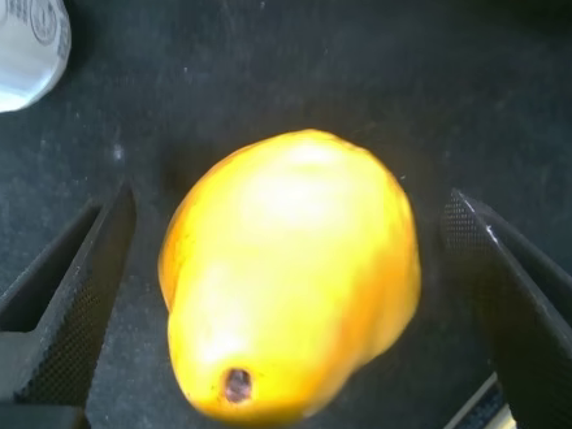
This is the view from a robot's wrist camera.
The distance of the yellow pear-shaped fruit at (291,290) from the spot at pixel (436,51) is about 0.101 m.
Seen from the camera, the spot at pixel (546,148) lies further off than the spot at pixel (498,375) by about 0.044 m.
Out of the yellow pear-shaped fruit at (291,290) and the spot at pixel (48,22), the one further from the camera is the spot at pixel (48,22).
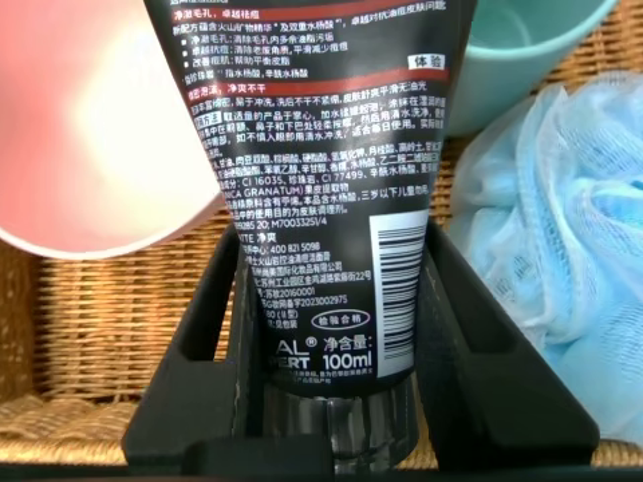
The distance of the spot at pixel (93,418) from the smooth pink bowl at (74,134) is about 0.147 m.
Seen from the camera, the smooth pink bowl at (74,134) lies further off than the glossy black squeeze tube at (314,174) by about 0.133 m.
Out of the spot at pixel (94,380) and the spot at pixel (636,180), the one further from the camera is the spot at pixel (94,380).
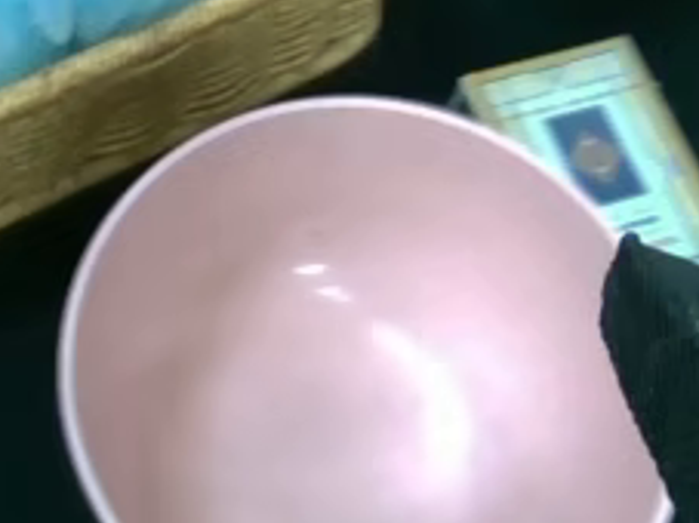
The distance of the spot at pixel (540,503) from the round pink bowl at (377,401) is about 0.055 m.
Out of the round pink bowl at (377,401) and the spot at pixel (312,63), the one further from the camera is the spot at pixel (312,63).
